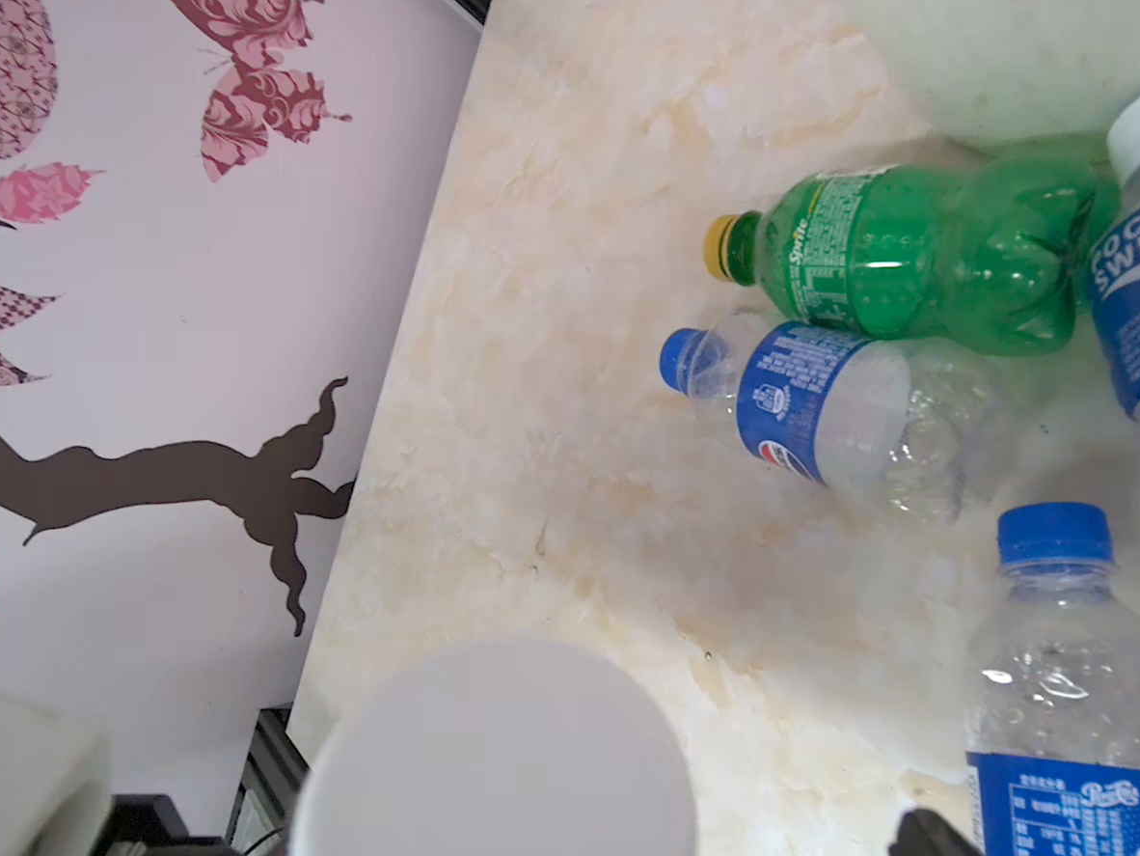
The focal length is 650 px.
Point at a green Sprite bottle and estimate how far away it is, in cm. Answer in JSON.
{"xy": [886, 253], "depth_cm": 23.3}
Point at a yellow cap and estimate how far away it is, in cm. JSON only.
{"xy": [726, 221], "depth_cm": 31.3}
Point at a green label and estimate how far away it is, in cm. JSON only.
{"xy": [823, 233], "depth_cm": 24.9}
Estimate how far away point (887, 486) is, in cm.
22.1
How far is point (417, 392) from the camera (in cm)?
57.3
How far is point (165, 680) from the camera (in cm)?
60.2
